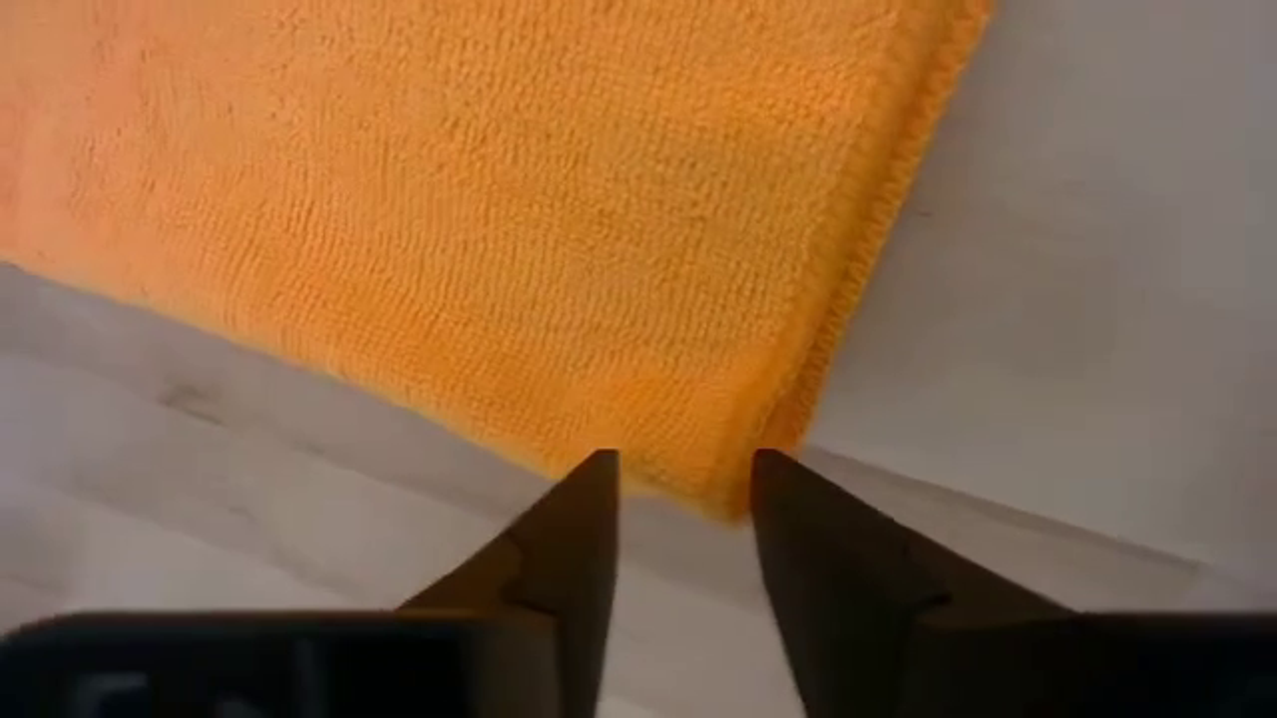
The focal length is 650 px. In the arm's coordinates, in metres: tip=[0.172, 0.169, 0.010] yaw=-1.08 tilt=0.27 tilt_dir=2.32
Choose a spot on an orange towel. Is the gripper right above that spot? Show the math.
Orange towel: pixel (521, 206)
Going straight down, the gripper lands at: (720, 414)
Offset right in the picture ≈ -0.041 m
Offset up in the picture ≈ 0.038 m
Picture right, in the arm's axes = (cos(yaw), sin(yaw)) = (cos(-1.08), sin(-1.08)) = (0.471, -0.882)
Picture up, in the arm's axes = (-sin(yaw), cos(yaw)) = (0.882, 0.471)
Move = offset right · picture right + offset up · picture up = -0.041 · (0.471, -0.882) + 0.038 · (0.882, 0.471) = (0.014, 0.054) m
Target = tip + move = (0.172, 0.169) + (0.014, 0.054) = (0.186, 0.223) m
Length of the move = √(0.014² + 0.054²) = 0.056 m
Lined up (within 0.02 m)? 0.056 ≥ 0.02, so no
